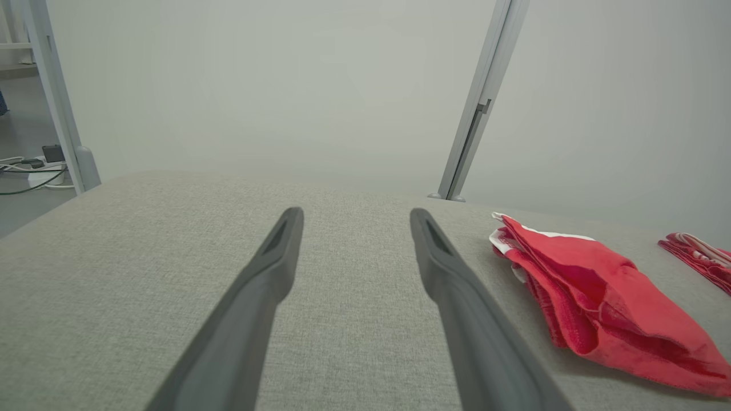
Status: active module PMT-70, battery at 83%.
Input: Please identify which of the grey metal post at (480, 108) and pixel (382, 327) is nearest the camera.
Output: pixel (382, 327)
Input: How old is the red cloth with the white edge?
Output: The photo doesn't show how old the cloth is, so I can't tell.
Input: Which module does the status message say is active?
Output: The active module is PMT-70.
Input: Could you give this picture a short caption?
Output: Red fabric on a pale tabletop
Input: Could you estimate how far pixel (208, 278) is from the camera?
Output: around 9.7 inches
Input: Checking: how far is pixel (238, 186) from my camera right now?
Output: around 16.4 inches
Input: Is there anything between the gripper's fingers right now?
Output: No, the gripper's fingers are open and holding nothing.
